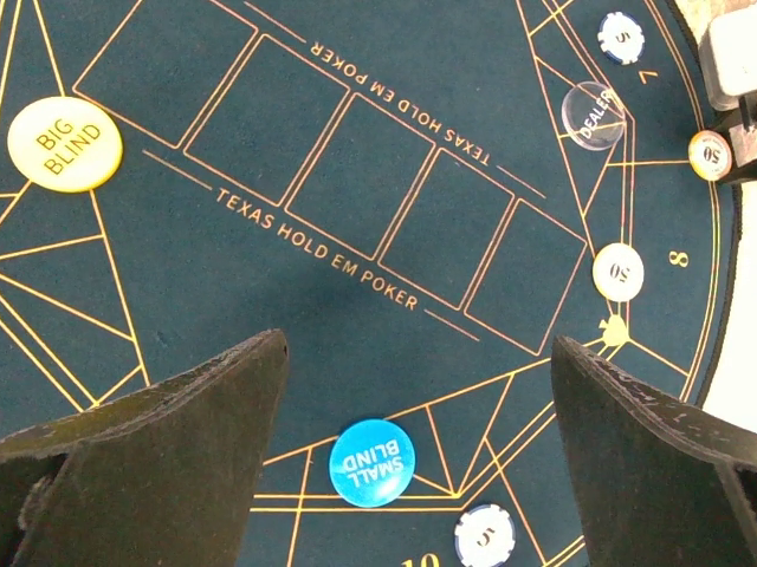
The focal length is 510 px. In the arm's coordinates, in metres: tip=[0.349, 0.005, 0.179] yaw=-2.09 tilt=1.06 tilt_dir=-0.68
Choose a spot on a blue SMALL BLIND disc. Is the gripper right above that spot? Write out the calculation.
Blue SMALL BLIND disc: pixel (370, 462)
Spot straight below the gripper: (352, 353)
Gap right in the picture ≈ 0.013 m
Gap up in the picture ≈ -0.063 m
Picture right, in the arm's axes = (cos(yaw), sin(yaw)) = (cos(-2.09), sin(-2.09)) = (-0.496, -0.868)
Picture up, in the arm's axes = (-sin(yaw), cos(yaw)) = (0.868, -0.496)
Move = gap right * picture right + gap up * picture up = 0.013 * (-0.496, -0.868) + (-0.063) * (0.868, -0.496) = (-0.061, 0.020) m
Target = tip + move = (0.349, 0.005) + (-0.061, 0.020) = (0.288, 0.025) m
Length of the move = sqrt((-0.061)^2 + 0.020^2) = 0.064 m
Lined up (within 0.02 m)? 0.064 >= 0.02, so no
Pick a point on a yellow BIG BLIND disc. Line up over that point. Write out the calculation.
Yellow BIG BLIND disc: pixel (64, 142)
Spot straight below the gripper: (352, 353)
Gap right in the picture ≈ -0.156 m
Gap up in the picture ≈ 0.107 m
Picture right, in the arm's axes = (cos(yaw), sin(yaw)) = (cos(-2.09), sin(-2.09)) = (-0.496, -0.868)
Picture up, in the arm's axes = (-sin(yaw), cos(yaw)) = (0.868, -0.496)
Move = gap right * picture right + gap up * picture up = -0.156 * (-0.496, -0.868) + 0.107 * (0.868, -0.496) = (0.170, 0.082) m
Target = tip + move = (0.349, 0.005) + (0.170, 0.082) = (0.519, 0.087) m
Length of the move = sqrt(0.170^2 + 0.082^2) = 0.189 m
Already lined up (within 0.02 m)? 0.189 >= 0.02, so no
